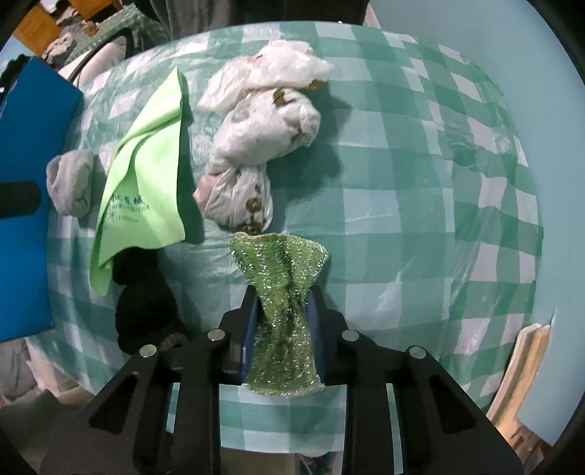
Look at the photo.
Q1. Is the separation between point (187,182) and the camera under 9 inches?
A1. Yes

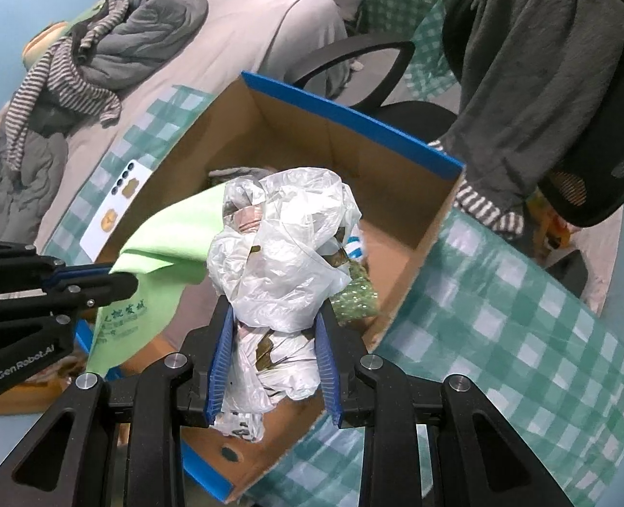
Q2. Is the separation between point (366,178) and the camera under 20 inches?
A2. Yes

